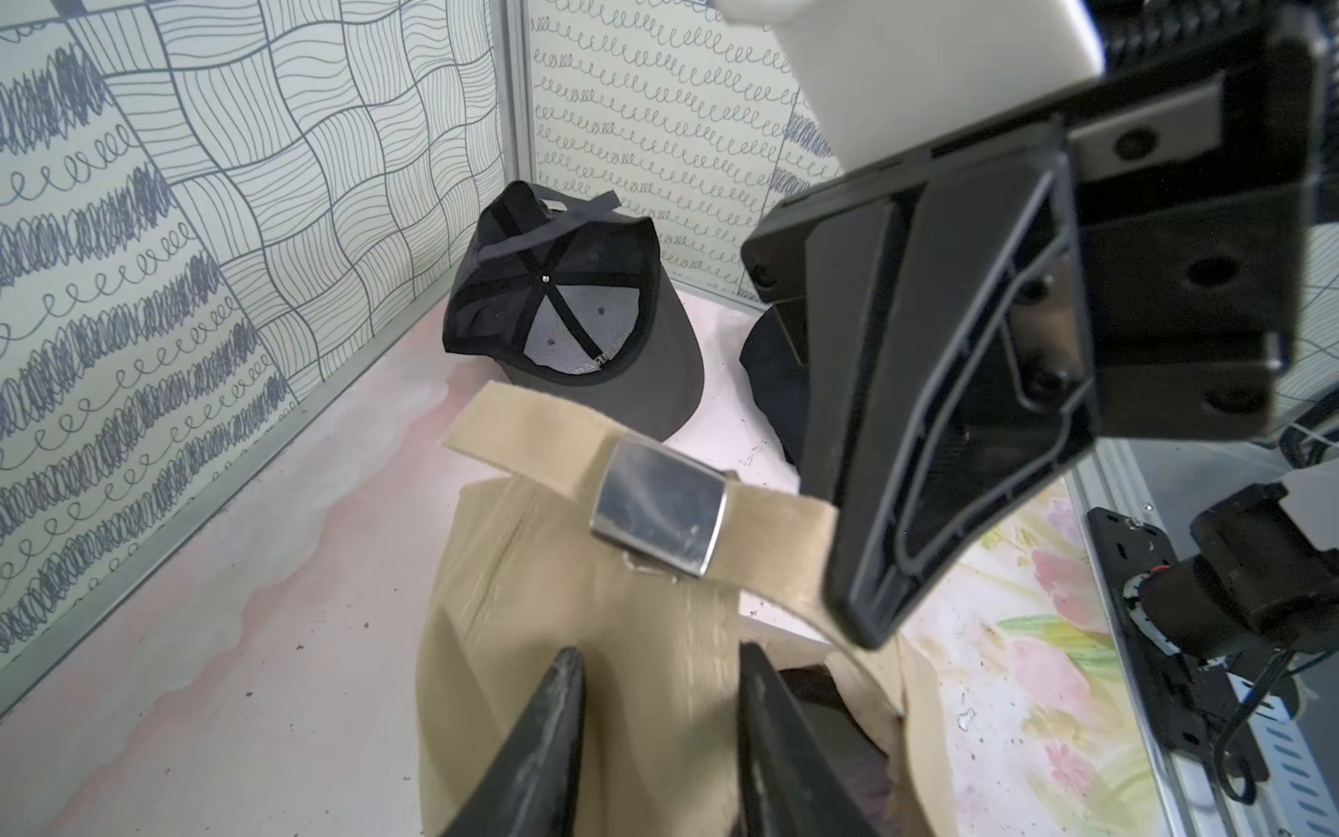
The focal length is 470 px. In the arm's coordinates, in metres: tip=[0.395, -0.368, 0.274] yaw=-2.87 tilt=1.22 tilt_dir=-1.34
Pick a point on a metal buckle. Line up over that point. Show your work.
Metal buckle: pixel (657, 513)
Spot straight below the gripper: (660, 672)
Offset right in the image ~ -0.004 m
Offset up in the image ~ 0.015 m
Image right, in the arm's axes = (cos(yaw), sin(yaw)) = (cos(-2.87), sin(-2.87)) = (-0.963, -0.268)
Image up, in the arm's axes = (-sin(yaw), cos(yaw)) = (0.268, -0.963)
Move = offset right * image right + offset up * image up = -0.004 * (-0.963, -0.268) + 0.015 * (0.268, -0.963) = (0.008, -0.013) m
Target = tip + move = (0.395, -0.368) + (0.008, -0.013) = (0.403, -0.381) m
Distance to move = sqrt(0.008**2 + (-0.013)**2) = 0.015 m
Lined up before moving (within 0.02 m)? 0.015 < 0.02, so yes
